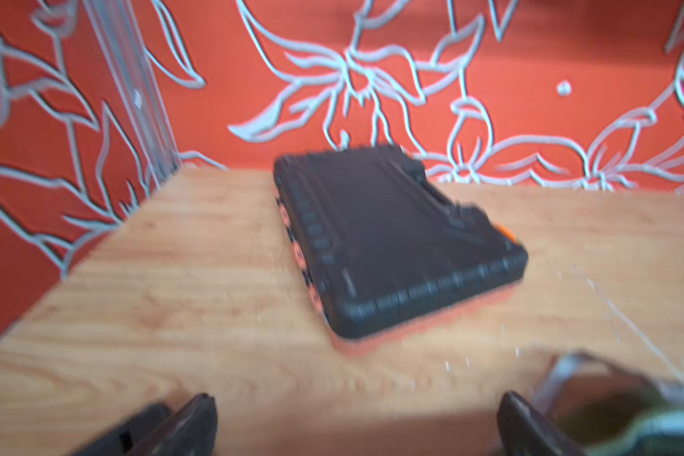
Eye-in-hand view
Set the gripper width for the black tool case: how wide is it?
0.181 m.
